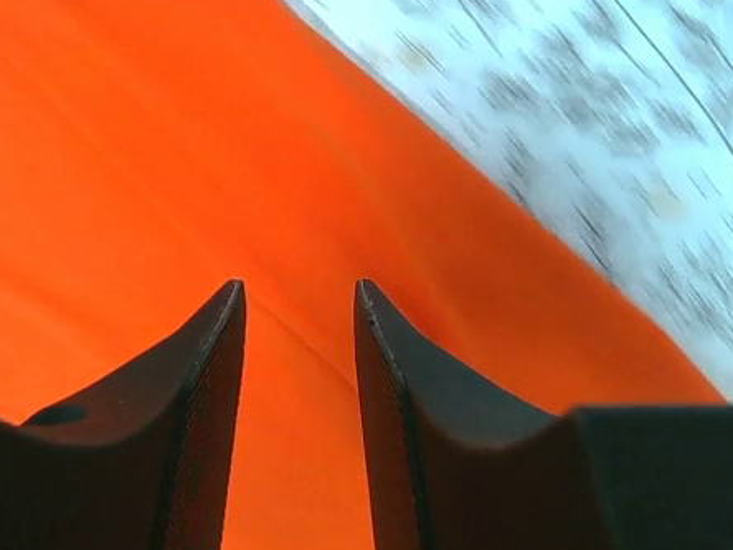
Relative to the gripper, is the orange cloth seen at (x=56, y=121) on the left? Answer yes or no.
yes

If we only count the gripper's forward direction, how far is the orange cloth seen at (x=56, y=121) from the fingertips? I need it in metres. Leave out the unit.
0.140

